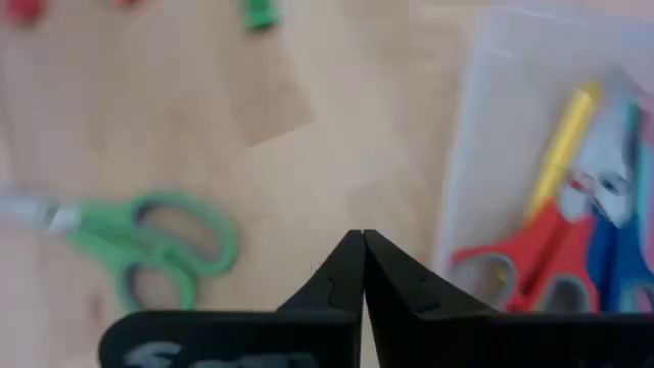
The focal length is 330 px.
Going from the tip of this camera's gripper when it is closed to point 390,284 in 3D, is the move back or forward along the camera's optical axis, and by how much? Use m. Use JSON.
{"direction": "back", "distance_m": 0.038}

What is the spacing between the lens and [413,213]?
0.200 meters

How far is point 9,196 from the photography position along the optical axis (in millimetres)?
206

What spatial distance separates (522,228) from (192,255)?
0.618 ft

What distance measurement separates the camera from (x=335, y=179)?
0.205m

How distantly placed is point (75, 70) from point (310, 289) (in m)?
0.252

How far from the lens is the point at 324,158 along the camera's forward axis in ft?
0.682

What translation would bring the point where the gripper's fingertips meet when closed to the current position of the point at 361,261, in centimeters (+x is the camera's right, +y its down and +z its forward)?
(-0.3, 0.0, -3.0)

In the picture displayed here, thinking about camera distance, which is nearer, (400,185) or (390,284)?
(390,284)

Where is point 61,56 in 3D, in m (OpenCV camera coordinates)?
(-0.184, -0.089, 0.225)

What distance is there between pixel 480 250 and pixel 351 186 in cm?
8.1

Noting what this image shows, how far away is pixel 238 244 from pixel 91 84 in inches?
5.91

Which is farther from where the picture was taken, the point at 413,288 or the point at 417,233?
the point at 417,233

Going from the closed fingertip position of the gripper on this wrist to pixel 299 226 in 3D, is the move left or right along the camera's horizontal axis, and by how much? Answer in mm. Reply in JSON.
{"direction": "left", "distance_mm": 28}

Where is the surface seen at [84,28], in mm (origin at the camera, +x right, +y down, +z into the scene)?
(-171, -110, 229)

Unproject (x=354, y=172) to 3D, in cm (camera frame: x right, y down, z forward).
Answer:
(1.6, -0.8, 20.6)

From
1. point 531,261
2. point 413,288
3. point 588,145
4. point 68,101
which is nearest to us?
point 413,288

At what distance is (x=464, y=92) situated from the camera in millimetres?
215

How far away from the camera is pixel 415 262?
0.260ft

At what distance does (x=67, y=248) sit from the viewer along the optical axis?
0.198m

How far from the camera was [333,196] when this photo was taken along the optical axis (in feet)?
0.665

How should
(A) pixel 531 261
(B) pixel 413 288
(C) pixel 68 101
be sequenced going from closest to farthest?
(B) pixel 413 288 → (A) pixel 531 261 → (C) pixel 68 101

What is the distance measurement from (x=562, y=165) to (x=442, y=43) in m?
0.108

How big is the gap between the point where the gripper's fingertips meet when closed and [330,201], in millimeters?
94

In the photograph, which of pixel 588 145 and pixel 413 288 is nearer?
pixel 413 288

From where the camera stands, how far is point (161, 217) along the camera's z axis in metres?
0.202
